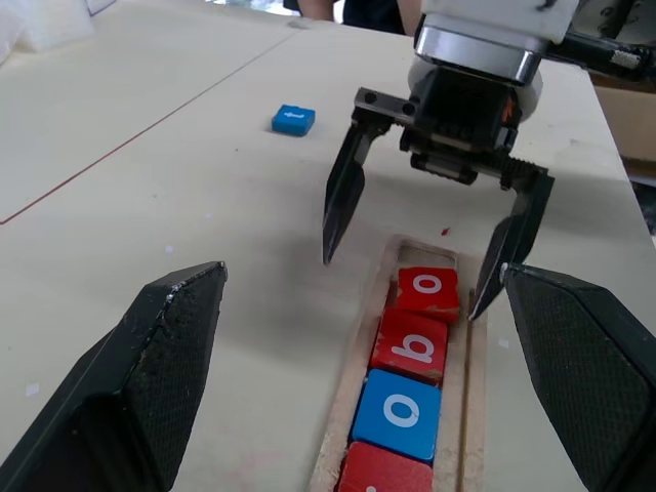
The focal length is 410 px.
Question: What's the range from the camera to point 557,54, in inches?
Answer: Depth: 5.6 in.

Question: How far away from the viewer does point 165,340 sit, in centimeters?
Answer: Estimated at 6.9 cm.

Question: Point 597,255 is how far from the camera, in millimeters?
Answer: Somewhere near 254 mm.

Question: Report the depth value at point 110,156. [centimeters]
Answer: About 30.1 cm.

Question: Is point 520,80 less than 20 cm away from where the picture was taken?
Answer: yes

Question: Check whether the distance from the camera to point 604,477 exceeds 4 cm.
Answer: yes

